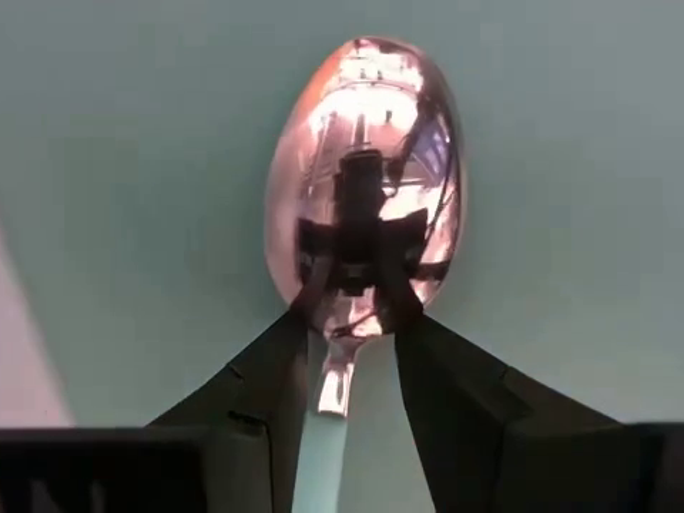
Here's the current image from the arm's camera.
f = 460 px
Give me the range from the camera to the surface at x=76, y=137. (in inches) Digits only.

4.2

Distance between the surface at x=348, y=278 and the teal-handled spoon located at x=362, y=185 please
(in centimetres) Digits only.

1.8

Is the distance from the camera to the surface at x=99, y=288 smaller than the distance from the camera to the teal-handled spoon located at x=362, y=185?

Nope.

